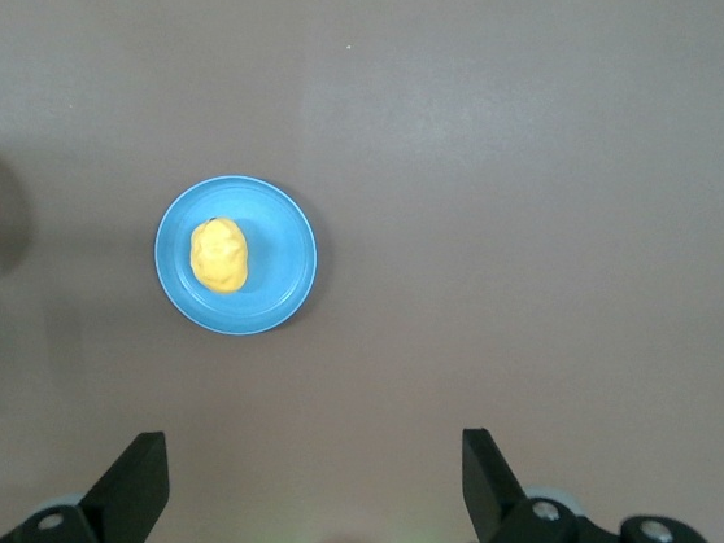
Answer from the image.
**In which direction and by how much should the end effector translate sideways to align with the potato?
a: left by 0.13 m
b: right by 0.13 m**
a

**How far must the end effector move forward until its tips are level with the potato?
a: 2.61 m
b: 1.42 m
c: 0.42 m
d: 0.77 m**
c

